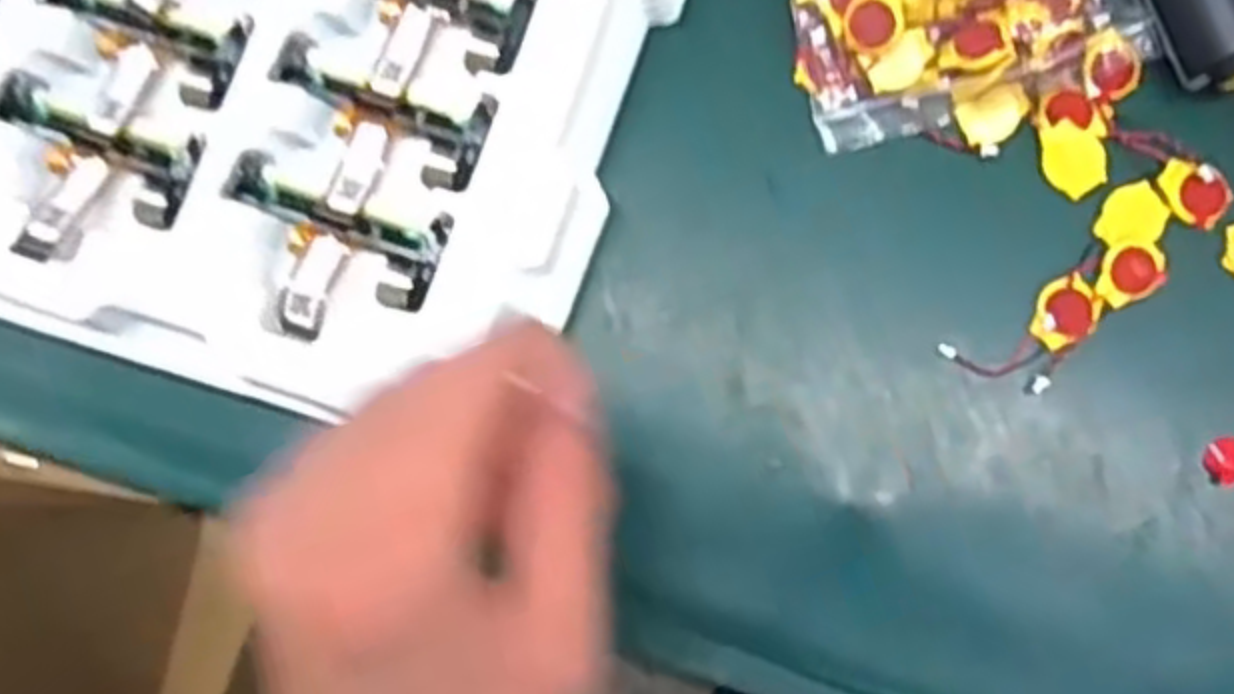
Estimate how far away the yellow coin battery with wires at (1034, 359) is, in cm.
39.4
